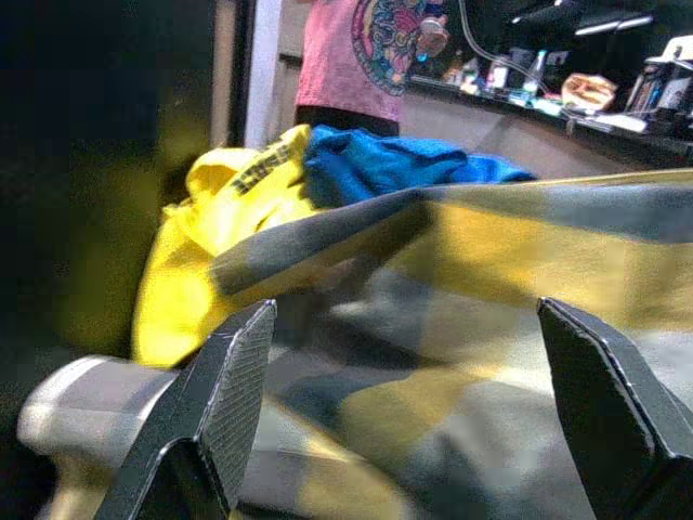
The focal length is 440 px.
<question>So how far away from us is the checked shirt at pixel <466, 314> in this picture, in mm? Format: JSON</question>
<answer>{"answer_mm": 170}</answer>
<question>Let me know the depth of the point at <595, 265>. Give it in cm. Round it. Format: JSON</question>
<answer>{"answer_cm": 15}</answer>
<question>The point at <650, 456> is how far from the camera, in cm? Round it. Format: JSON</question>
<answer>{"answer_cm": 6}</answer>
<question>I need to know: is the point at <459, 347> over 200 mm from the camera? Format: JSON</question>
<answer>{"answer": false}</answer>
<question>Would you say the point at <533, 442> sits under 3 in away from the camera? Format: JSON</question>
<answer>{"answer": false}</answer>
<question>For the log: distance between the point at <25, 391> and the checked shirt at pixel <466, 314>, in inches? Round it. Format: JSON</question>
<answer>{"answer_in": 8}</answer>
